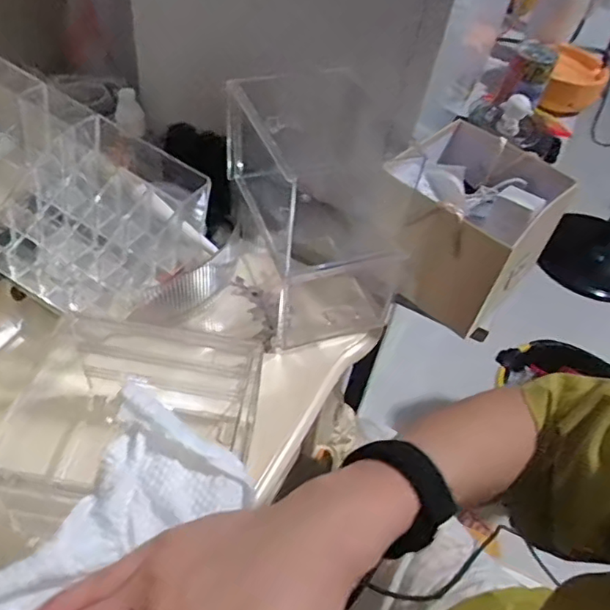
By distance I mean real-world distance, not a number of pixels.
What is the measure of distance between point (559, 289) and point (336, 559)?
153.7 cm

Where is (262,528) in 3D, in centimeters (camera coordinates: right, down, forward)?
(-2.0, 10.6, 26.9)

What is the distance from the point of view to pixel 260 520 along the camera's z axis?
271 mm

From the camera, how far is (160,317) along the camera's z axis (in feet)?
1.66

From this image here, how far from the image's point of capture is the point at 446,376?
1.22 m

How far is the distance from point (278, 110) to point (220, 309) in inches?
7.40

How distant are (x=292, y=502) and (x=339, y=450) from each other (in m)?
0.45

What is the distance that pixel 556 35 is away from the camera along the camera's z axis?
1.15 m

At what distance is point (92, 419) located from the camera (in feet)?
1.43

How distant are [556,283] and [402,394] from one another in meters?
0.65

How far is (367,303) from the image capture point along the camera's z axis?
1.804ft

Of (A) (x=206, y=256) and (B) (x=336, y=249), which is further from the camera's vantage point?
(B) (x=336, y=249)

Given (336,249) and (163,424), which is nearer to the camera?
(163,424)

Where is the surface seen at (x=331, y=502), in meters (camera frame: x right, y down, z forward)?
(0.013, 0.098, 0.282)

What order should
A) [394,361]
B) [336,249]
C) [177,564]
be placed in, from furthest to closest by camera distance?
[394,361], [336,249], [177,564]

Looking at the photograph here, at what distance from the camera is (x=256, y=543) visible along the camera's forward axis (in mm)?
262

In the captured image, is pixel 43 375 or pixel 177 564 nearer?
pixel 177 564

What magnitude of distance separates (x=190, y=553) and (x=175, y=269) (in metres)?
0.27

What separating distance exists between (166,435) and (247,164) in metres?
0.27

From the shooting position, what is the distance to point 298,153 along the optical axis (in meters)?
0.53

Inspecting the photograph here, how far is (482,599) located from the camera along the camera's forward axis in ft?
1.73

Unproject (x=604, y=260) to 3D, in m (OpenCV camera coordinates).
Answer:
(0.866, -0.128, 1.638)

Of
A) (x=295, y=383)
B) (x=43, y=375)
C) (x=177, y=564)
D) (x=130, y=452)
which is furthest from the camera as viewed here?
(x=295, y=383)
